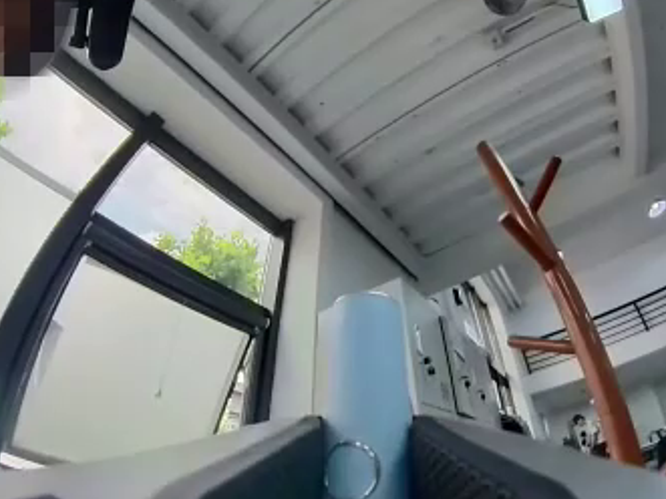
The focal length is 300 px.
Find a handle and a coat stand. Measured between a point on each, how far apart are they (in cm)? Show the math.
Handle: at (367, 399), depth ≈ 10.5 cm
Coat stand: at (572, 308), depth ≈ 31.8 cm
Gap across the image ≈ 24.2 cm
Depth gap = 31.8 - 10.5 = 21.3 cm
Straight-line distance = √(gap across the image² + depth gap²) = √(24.2² + 21.3²) = 32.2 cm
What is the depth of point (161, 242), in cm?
118.5
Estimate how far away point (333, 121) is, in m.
1.677
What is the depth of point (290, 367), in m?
1.224
